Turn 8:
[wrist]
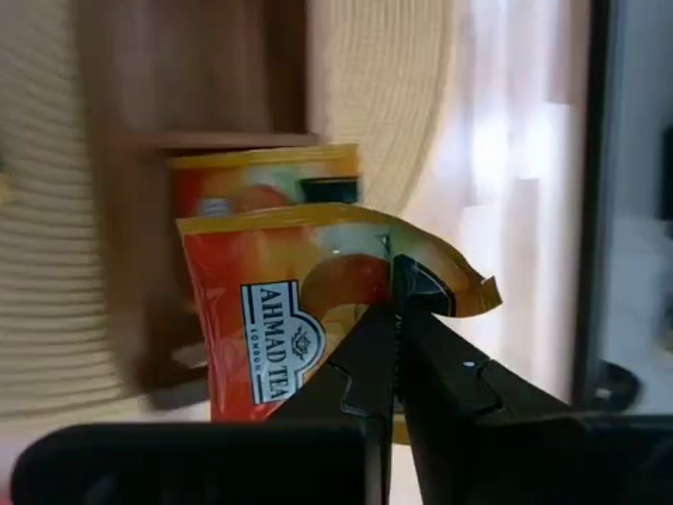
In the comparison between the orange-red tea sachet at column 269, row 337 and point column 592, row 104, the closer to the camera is the orange-red tea sachet at column 269, row 337.
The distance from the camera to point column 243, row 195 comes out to 16.5 cm.
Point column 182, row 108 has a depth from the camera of 18.3 cm.
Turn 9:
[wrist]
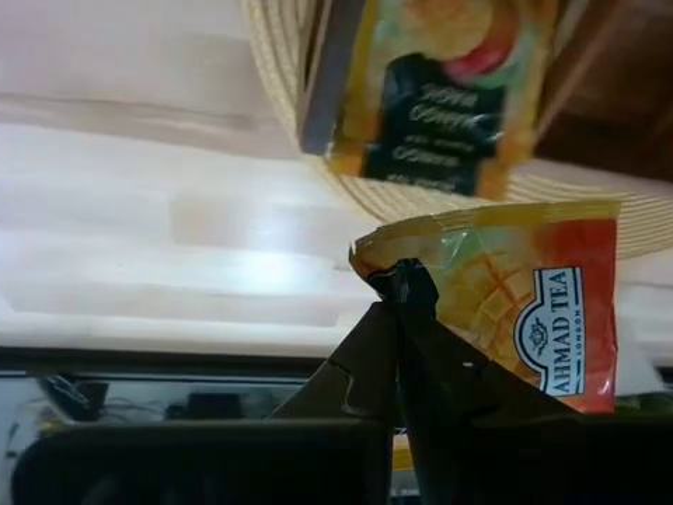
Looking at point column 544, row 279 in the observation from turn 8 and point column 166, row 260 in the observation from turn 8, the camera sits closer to point column 166, row 260 in the observation from turn 8.
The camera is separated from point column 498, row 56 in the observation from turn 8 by 28.8 cm.
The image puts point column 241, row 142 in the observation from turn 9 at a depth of 21.7 cm.
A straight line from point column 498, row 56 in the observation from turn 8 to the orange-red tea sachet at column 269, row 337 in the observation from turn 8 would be 26.0 cm long.
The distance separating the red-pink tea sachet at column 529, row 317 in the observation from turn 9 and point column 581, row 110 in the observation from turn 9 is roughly 13.0 cm.
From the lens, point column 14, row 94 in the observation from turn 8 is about 16.1 cm away.
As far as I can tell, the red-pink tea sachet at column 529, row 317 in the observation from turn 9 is 11.2 cm from the camera.
